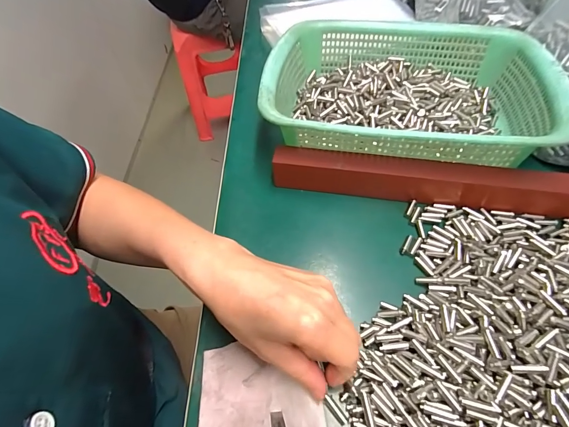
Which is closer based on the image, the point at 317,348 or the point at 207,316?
the point at 317,348

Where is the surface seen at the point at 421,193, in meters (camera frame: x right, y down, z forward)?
(0.141, -0.020, 0.323)

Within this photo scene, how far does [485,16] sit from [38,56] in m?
1.67

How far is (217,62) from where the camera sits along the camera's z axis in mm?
1618

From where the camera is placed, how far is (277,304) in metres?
0.19

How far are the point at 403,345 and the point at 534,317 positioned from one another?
9.5cm

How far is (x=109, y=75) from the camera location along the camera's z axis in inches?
56.85

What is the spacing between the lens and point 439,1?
0.51 m

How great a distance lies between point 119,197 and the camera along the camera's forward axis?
0.29 meters

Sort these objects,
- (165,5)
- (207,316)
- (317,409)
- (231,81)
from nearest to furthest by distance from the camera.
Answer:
(317,409) → (207,316) → (165,5) → (231,81)

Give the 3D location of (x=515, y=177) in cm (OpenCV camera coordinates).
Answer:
(21.4, -3.3, 28.9)

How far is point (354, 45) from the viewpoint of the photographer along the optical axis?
0.43 m

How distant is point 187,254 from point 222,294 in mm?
44

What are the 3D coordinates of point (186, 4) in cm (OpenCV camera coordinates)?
(-33.5, -72.0, 113.1)

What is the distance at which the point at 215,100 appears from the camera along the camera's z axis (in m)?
1.52

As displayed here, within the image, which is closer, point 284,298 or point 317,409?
point 284,298

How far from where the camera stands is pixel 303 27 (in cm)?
42.2

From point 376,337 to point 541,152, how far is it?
11.29 inches

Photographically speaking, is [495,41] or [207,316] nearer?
[207,316]

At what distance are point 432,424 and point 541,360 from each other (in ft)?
0.29

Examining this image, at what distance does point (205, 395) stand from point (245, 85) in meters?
0.39

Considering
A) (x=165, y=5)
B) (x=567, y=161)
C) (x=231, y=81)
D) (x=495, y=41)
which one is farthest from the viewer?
(x=231, y=81)

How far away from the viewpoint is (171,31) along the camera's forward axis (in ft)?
4.15
